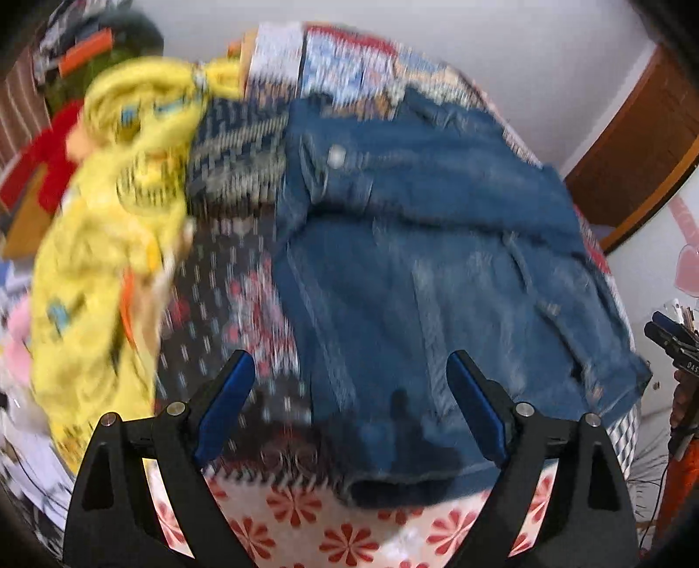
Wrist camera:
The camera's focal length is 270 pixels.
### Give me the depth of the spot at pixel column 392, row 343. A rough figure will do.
The spot at pixel column 392, row 343 sits about 18 cm away.

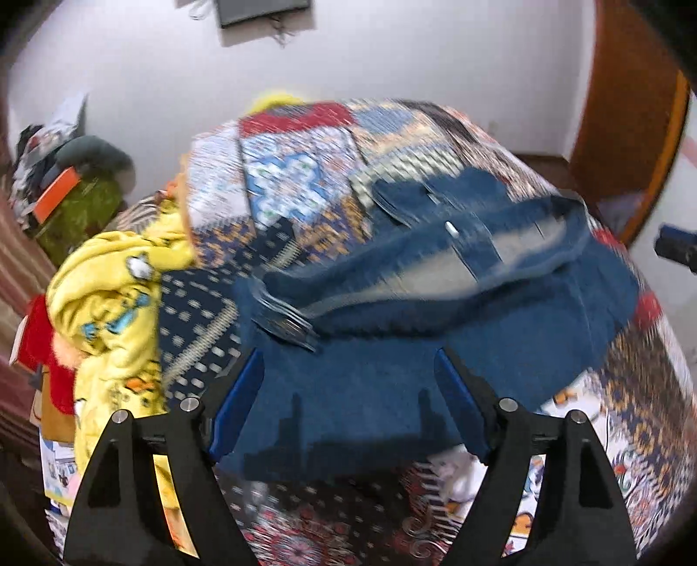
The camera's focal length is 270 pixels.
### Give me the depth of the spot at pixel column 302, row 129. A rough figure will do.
The spot at pixel column 302, row 129 sits about 47 cm away.

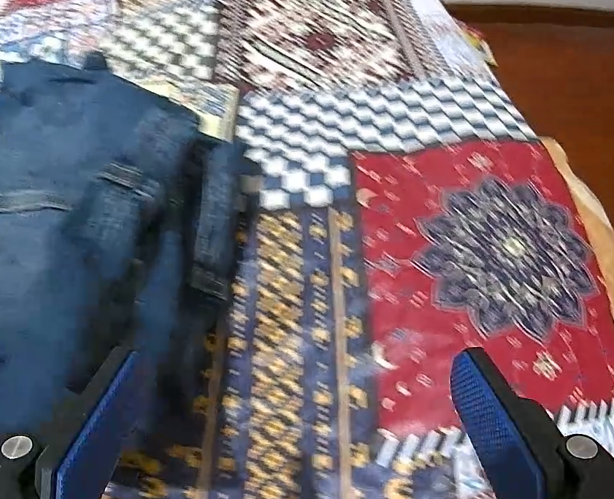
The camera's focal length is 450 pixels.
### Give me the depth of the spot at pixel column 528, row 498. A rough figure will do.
The spot at pixel column 528, row 498 sits about 7 cm away.

